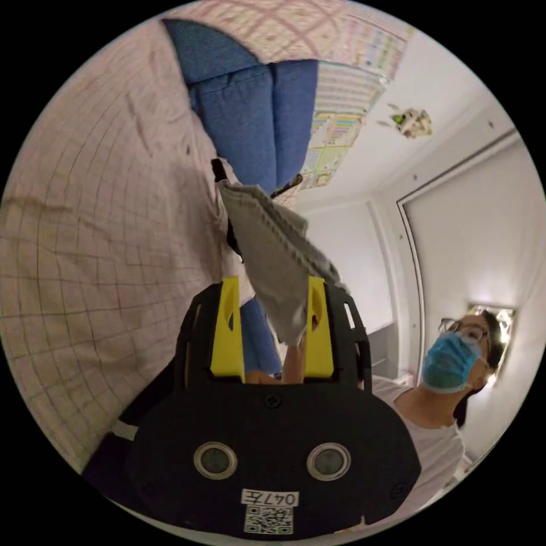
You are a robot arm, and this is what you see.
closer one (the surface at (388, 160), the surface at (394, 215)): The surface at (388, 160)
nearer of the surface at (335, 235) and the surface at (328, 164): The surface at (328, 164)
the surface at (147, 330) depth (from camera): 0.14 m
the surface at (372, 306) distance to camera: 3.29 m
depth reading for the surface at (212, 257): 0.42 m
